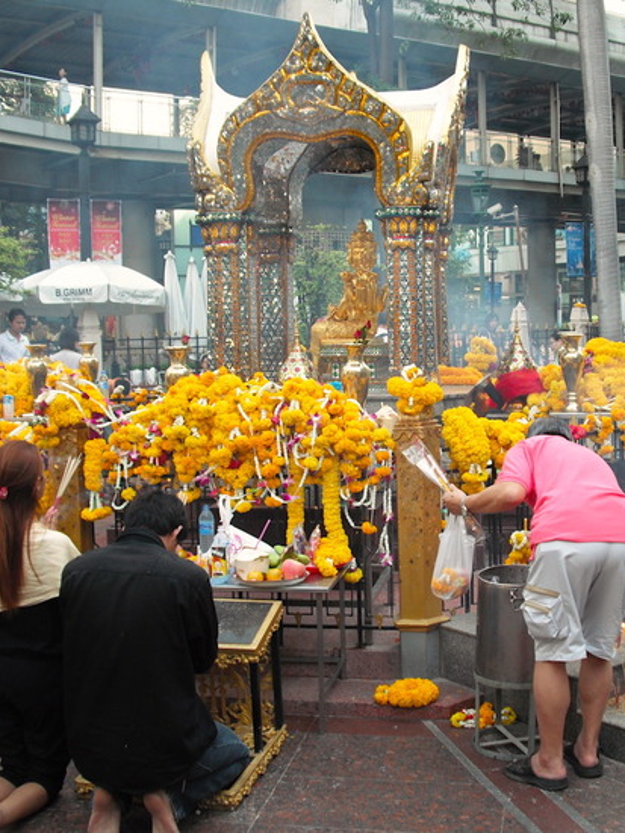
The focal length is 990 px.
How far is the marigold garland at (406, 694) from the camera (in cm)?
553.5
